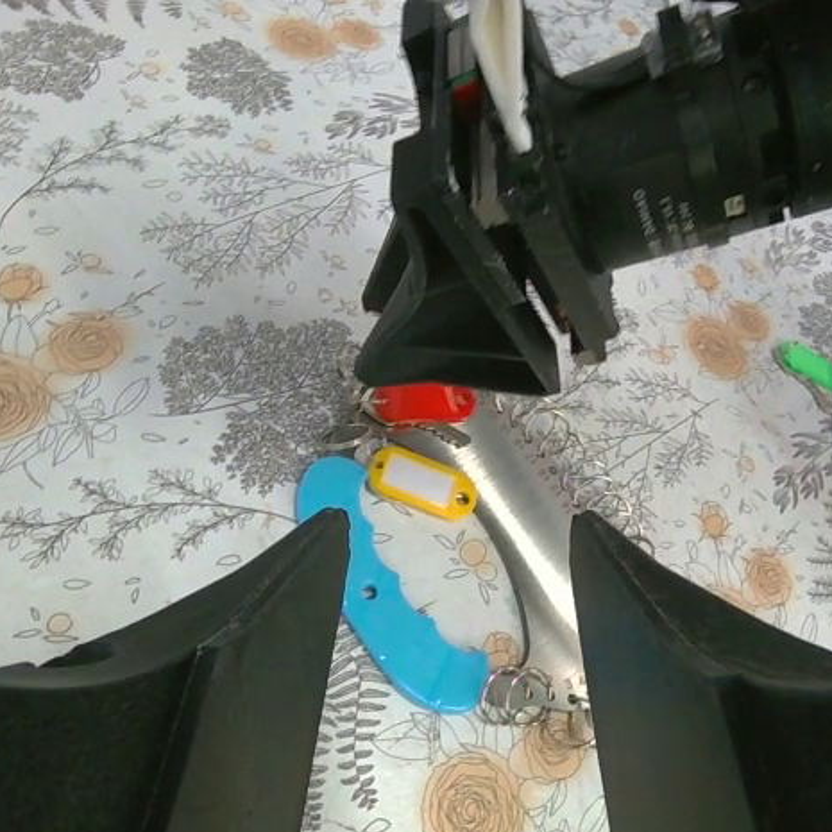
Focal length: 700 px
Moving the green key located at [800, 358] over to the yellow key located at [407, 478] requires a horizontal shift in the frame to the left.
Going from the green key located at [800, 358] to the red key located at [403, 403] in camera left/right, up/down and forward/back terms: 233 millimetres to the left, 34 millimetres down and 116 millimetres back.
